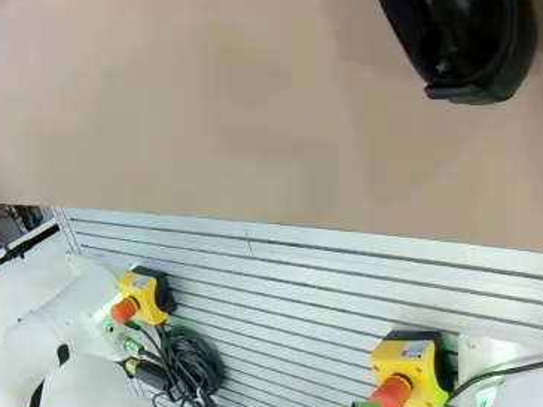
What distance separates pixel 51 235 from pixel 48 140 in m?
0.71

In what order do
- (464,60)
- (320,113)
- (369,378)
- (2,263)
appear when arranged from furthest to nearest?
(2,263) > (369,378) > (320,113) > (464,60)

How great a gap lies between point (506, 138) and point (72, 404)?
1316 mm

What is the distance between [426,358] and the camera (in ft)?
1.86

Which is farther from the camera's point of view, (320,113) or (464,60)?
(320,113)

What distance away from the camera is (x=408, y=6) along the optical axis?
24.5 cm

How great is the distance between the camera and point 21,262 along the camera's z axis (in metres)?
1.22

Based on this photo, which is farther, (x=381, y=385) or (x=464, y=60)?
(x=381, y=385)

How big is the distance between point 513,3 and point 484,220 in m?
0.19

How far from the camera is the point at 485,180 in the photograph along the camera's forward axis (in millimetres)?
346

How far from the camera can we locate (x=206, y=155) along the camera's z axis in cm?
49.5

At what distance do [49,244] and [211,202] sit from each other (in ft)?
2.96

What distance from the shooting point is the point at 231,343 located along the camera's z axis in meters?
0.88

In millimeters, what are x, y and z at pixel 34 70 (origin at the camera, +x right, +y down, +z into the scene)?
(-277, -166, 593)

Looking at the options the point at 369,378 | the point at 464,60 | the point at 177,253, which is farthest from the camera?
the point at 177,253

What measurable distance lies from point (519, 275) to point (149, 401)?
100.9cm

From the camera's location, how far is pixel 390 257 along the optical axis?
1.959 feet

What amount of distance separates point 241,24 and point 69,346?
28.82 inches

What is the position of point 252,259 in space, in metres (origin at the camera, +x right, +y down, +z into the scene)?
(-0.026, 0.077, 0.744)

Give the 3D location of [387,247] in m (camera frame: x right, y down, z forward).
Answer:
(0.130, 0.047, 0.594)

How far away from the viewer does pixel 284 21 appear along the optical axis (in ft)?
1.24

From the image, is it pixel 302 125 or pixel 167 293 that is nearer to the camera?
pixel 302 125

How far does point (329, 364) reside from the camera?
745 millimetres
